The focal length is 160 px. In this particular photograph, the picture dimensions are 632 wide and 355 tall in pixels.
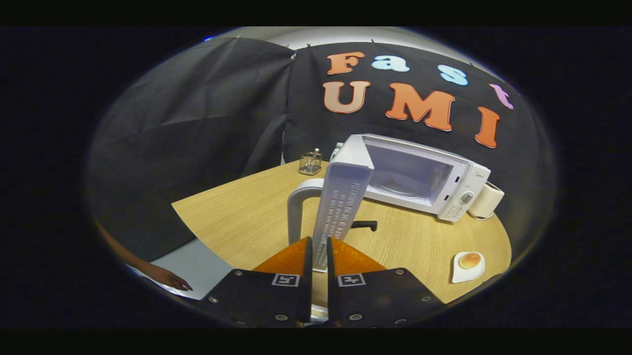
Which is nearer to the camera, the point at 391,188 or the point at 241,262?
the point at 241,262

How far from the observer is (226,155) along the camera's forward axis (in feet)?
2.73

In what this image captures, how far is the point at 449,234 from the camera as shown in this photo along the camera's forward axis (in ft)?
1.10

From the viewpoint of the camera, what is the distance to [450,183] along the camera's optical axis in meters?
0.35

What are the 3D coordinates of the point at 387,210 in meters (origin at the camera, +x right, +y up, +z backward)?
(0.204, -0.092, -0.458)

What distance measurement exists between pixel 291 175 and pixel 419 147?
1.586ft

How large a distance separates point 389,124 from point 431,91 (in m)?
0.35

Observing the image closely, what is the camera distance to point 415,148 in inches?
14.85

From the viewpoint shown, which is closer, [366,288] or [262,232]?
[366,288]

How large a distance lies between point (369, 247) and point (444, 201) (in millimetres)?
291

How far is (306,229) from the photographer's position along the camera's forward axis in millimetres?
353

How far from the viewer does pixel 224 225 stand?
308 millimetres

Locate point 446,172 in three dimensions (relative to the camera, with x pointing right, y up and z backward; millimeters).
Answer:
(375, 40, -373)

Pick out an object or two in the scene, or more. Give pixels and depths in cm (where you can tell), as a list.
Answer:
- curved grey handle [298,207]
- round wooden table [237,222]: 33.0 cm
- pale sheet [197,268]

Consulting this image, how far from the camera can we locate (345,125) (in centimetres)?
90.1

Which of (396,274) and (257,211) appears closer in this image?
(396,274)

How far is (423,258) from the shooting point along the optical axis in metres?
0.27

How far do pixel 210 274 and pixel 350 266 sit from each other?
1.14 meters
